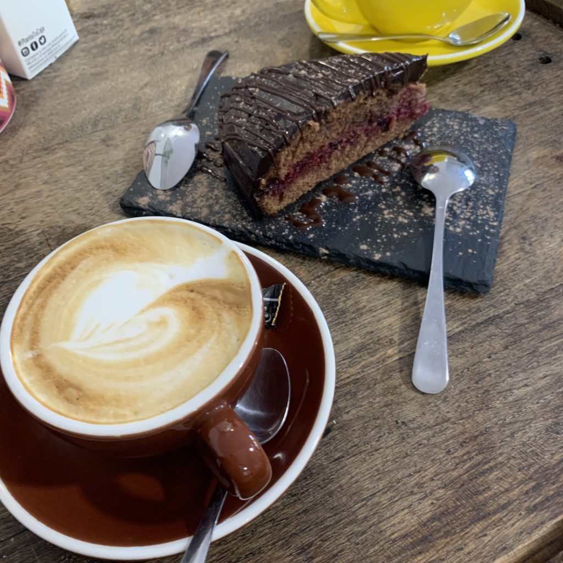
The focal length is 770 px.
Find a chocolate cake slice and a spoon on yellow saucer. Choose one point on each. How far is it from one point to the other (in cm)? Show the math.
Chocolate cake slice: at (315, 120), depth ≈ 41.9 cm
Spoon on yellow saucer: at (451, 39), depth ≈ 49.5 cm
Difference in the image plane ≈ 11.3 cm
Depth difference = 49.5 - 41.9 = 7.6 cm
Total distance = √(difference in the image plane² + depth difference²) = √(11.3² + 7.6²) = 13.6 cm
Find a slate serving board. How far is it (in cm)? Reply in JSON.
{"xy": [373, 211], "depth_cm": 41.7}
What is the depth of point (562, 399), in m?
0.35
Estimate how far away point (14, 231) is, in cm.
41.7
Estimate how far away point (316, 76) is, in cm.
43.2
